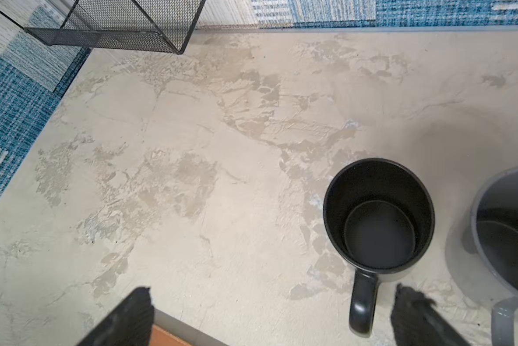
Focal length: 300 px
Suppose the image is rotated 180 degrees. Which of the black mug or the handle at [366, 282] would end up nearer the bottom edge?
a) the handle
b) the black mug
b) the black mug
Nudging the handle sideways with fingers on its right side in the camera's view: toward the gripper or away from the gripper?
a) away from the gripper
b) toward the gripper
b) toward the gripper
If I add a logo on one half, which half makes it overlap the black mug, left or right?
a) left
b) right
b) right
